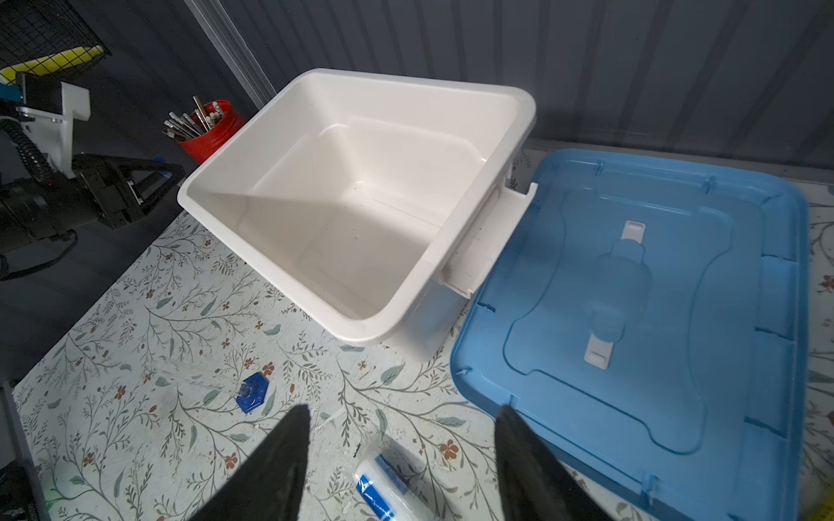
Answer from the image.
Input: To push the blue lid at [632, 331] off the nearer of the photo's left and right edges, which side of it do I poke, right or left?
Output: left
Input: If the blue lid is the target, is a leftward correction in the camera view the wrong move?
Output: yes
